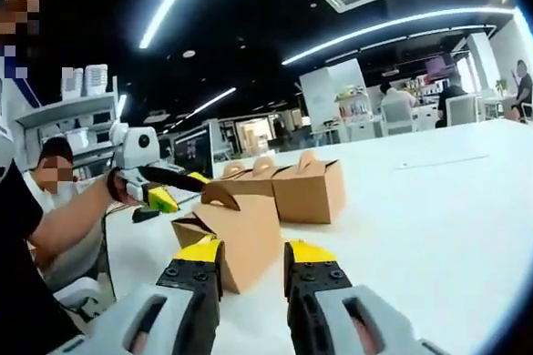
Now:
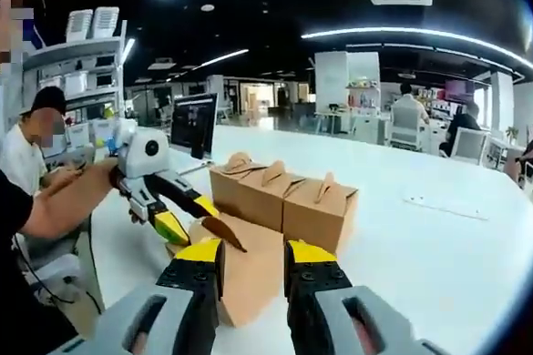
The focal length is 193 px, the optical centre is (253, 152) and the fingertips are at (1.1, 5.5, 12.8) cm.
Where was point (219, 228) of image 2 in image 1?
[214, 193]
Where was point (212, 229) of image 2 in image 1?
[208, 197]
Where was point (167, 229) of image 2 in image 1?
[159, 201]
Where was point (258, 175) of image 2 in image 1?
[250, 173]
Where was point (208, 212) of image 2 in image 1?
[202, 182]
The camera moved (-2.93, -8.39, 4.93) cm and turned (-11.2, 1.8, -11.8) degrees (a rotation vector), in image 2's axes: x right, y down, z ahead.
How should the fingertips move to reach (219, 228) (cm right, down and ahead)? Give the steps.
Match in image 1: (214, 193)
Lens distortion: small
Corrected for the turn = (214, 193) rotated by (11.2, -1.8, 11.8) degrees = (205, 146)
Parallax in y = 146 - 228 = -82 px
Pixels from centre = 146 - 152 = -6 px
Depth = (focal length * move down - pixels from centre * move ahead) / parallax = (193 * (-8.39) - (-6) * 4.93) / (-82) = (-1619.27 - (-29.58)) / (-82) = -1589.69 / (-82) = 19.4 cm
Right of the camera ≈ -3.8 cm
Down from the camera ≈ 8.2 cm
From the fingertips = (right, down, depth) - fingertips = (-3.8, 8.2, 19.4) - (1.1, 5.5, 12.8) = (-4.9, 2.7, 6.6) cm
Between the fingers? no
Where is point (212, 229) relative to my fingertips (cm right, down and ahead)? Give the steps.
Match in image 1: (208, 197)
Lens distortion: small
Corrected for the turn = (208, 197) rotated by (11.2, -1.8, 11.8) degrees = (198, 148)
Parallax in y = 148 - 229 = -81 px
Pixels from centre = 148 - 152 = -4 px
Depth = (focal length * move down - pixels from centre * move ahead) / parallax = (193 * (-8.39) - (-4) * 4.93) / (-81) = (-1619.27 - (-19.72)) / (-81) = -1599.55 / (-81) = 19.7 cm
Right of the camera ≈ -4.6 cm
Down from the camera ≈ 8.6 cm
From the fingertips = (right, down, depth) - fingertips = (-4.6, 8.6, 19.7) - (1.1, 5.5, 12.8) = (-5.7, 3.1, 6.9) cm
Between the fingers? no
